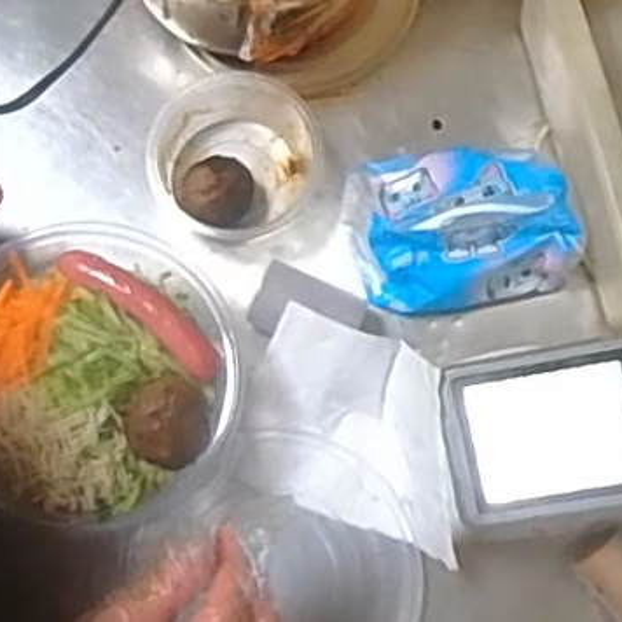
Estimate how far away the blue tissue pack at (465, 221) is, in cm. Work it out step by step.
Edges: (350, 231), (583, 231)
Physical span ~ 13.6 cm
Apparent span = 583 - 350 = 233 px
Focal length ~ 1020 px
Depth = focal length * physical span / apparent span = 1020 * 13.6 / 233 = 59.5 cm
